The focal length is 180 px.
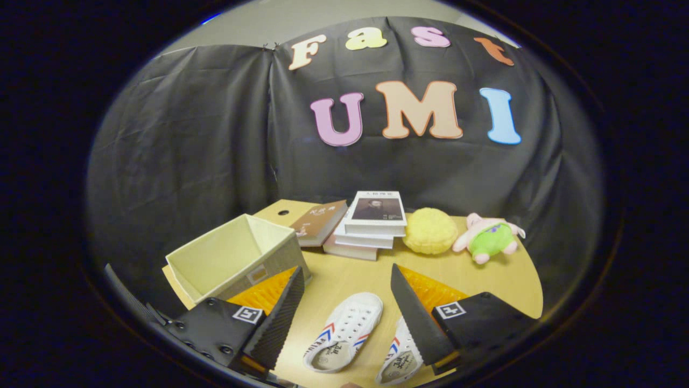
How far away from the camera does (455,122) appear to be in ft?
1.97

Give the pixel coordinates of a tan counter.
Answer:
(500, 280)

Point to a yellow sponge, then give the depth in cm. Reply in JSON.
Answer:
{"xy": [430, 230], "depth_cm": 43.3}

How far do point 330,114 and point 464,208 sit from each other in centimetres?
88.8

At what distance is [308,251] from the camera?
1.683 ft

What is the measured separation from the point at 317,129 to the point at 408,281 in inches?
39.59

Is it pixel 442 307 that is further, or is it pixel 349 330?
pixel 349 330

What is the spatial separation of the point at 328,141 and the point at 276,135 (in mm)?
372

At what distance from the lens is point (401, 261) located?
1.441ft

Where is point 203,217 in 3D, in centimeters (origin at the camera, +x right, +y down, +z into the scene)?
(-78.5, 10.2, 70.9)

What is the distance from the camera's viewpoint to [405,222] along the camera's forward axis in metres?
0.44

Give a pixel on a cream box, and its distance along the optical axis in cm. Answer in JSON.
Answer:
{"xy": [237, 256], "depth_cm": 38.9}

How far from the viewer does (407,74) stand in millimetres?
588

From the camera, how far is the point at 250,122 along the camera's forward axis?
0.88 m

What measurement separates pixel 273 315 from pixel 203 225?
0.99 meters

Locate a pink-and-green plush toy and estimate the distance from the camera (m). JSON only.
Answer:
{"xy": [489, 237], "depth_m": 0.345}

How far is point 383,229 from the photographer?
450 mm

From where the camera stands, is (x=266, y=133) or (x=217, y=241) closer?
(x=217, y=241)

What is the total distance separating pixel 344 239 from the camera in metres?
0.48

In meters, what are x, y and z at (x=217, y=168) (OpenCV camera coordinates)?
(-0.730, -0.204, 0.767)

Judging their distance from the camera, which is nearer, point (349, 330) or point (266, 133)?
point (349, 330)
